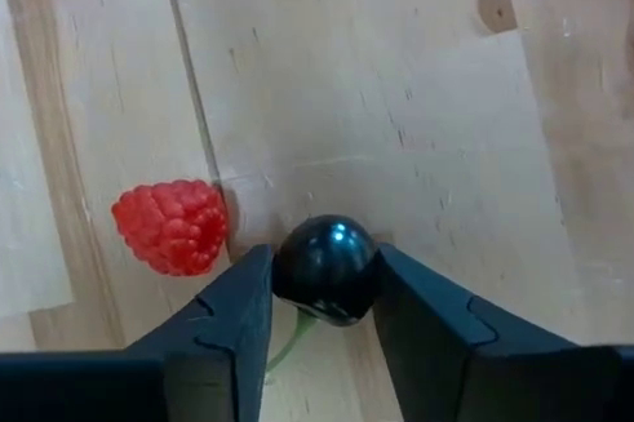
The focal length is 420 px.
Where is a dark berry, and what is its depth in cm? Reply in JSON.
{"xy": [326, 266], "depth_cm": 9.2}
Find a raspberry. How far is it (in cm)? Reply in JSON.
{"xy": [172, 227], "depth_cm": 9.3}
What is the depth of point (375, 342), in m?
0.109
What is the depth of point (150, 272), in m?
0.111
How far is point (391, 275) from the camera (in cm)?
9.2
